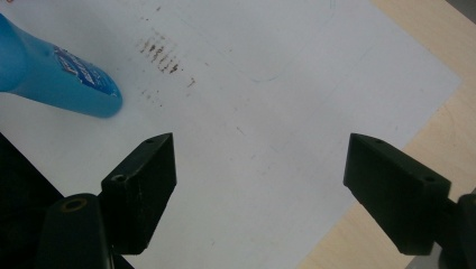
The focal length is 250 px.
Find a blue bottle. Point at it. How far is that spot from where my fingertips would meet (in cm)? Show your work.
Where the fingertips would meet: pixel (256, 148), depth ~ 11.2 cm
Blue bottle: pixel (46, 75), depth ~ 21.3 cm
Forward = object depth - fingertip depth = 21.3 - 11.2 = 10.1 cm
Right of the fingertips ~ -17.7 cm
Down from the fingertips ~ -5.8 cm
Distance = sqrt(forward**2 + right**2 + down**2) = sqrt(10.1**2 + (-17.7)**2 + (-5.8)**2) = 21.2 cm
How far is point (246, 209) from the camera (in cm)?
33.2
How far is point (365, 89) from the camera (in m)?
0.34
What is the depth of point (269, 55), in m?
0.35
